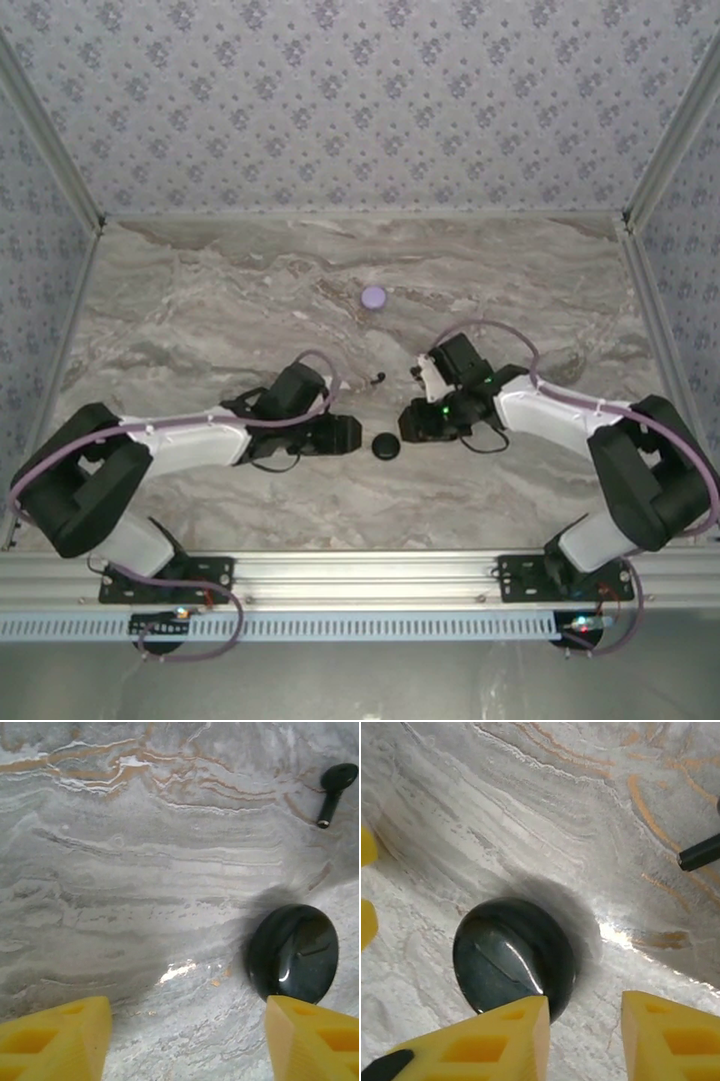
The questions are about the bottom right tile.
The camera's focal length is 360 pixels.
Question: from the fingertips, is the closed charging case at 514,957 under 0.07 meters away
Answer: yep

